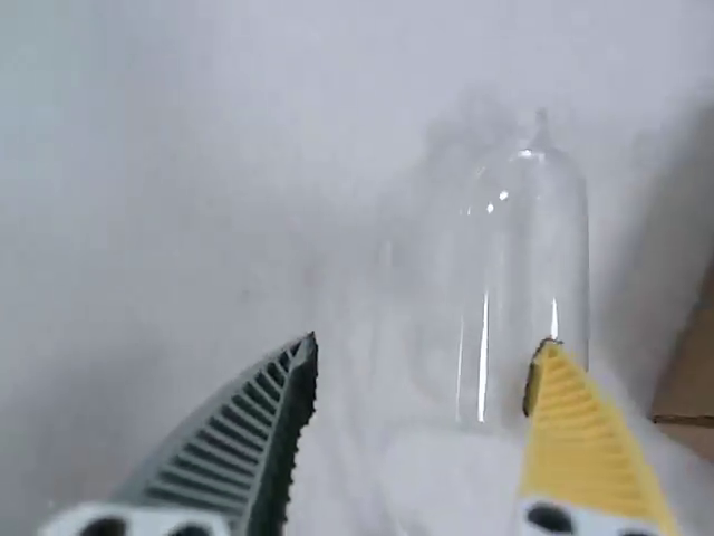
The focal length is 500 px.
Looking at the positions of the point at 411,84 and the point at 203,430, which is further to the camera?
the point at 411,84

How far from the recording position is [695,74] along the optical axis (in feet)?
0.687

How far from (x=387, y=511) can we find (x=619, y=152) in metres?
0.159

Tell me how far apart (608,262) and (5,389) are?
213 mm

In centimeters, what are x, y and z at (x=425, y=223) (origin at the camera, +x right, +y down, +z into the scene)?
(2.5, -1.7, 18.7)

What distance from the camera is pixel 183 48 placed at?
0.195 m

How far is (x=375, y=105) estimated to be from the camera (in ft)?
0.641

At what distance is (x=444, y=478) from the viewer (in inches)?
6.64

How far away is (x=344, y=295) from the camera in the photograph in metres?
0.179

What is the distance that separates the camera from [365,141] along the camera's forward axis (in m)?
0.192

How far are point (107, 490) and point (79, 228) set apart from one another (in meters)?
0.088

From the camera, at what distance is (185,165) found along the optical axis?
0.184 metres

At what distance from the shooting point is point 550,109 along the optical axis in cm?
20.0

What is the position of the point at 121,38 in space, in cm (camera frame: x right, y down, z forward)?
(-9.1, -8.8, 19.4)

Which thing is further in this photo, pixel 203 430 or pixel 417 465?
pixel 417 465

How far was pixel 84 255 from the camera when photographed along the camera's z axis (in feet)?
0.573

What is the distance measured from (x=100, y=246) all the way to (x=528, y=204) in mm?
155

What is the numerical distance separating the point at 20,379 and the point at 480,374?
15.3cm

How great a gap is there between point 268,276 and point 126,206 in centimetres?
5.6

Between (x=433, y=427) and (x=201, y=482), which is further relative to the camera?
(x=433, y=427)

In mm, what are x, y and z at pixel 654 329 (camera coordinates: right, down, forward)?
(108, 22, 184)
